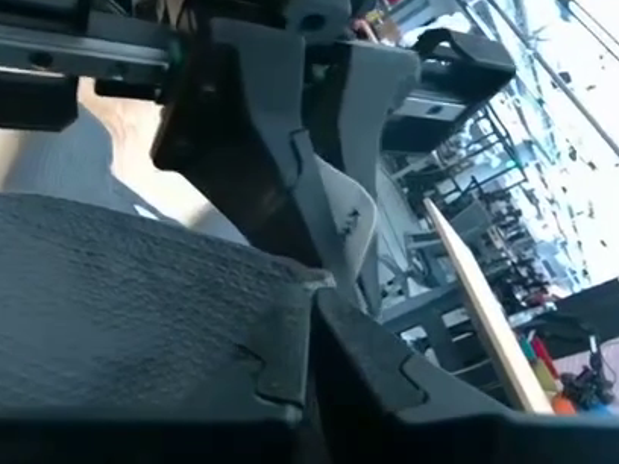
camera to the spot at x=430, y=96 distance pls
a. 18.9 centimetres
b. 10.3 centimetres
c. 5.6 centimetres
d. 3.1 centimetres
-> a
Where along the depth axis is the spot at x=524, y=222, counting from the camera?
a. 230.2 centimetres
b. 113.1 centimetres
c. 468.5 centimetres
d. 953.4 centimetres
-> c
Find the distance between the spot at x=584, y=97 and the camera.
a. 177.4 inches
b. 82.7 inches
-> a
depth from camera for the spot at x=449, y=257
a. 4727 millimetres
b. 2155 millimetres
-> b
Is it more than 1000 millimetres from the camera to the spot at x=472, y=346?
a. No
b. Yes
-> b
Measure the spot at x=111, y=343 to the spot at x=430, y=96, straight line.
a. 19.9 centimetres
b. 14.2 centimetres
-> b
